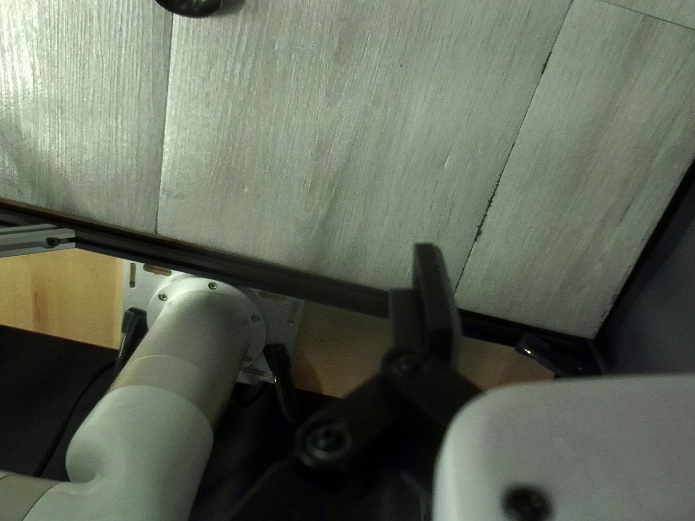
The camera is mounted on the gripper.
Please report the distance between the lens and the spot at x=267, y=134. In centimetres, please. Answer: around 47.1 centimetres
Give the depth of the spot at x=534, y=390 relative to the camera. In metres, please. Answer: around 0.081 metres
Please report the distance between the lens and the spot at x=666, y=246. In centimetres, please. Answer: around 49.2 centimetres
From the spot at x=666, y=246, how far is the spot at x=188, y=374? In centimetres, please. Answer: around 45.7 centimetres
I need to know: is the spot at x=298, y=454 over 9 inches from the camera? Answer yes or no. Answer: no
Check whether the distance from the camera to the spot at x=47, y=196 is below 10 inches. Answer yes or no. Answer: no
